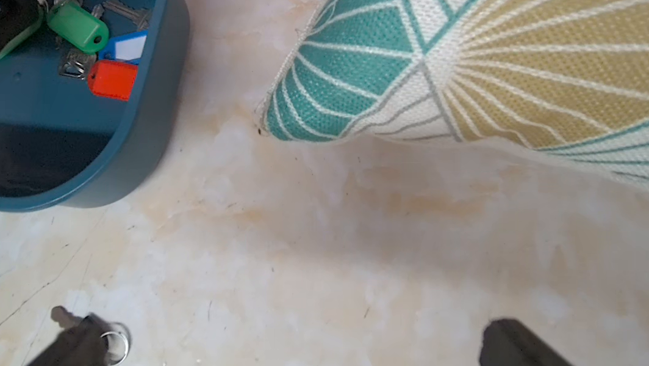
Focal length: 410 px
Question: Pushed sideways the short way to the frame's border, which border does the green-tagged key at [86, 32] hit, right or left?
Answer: left

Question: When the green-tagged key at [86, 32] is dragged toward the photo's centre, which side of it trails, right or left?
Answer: left

